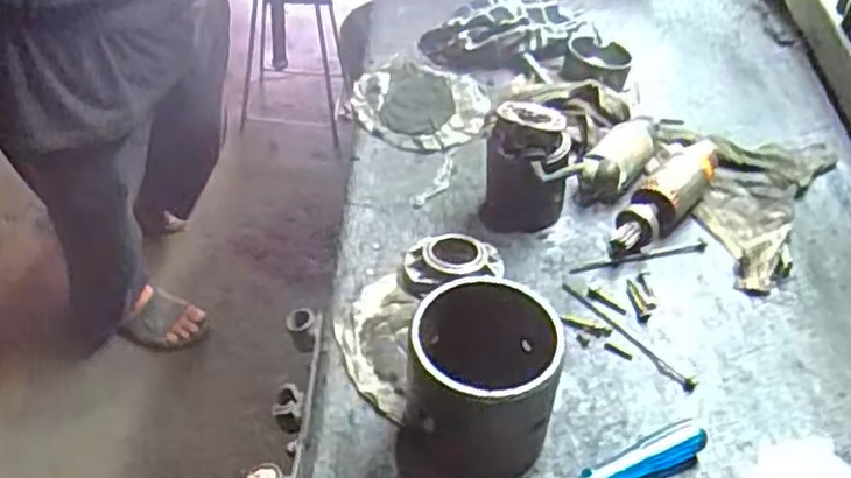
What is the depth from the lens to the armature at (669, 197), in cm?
82.5
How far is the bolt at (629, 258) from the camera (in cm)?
79.8
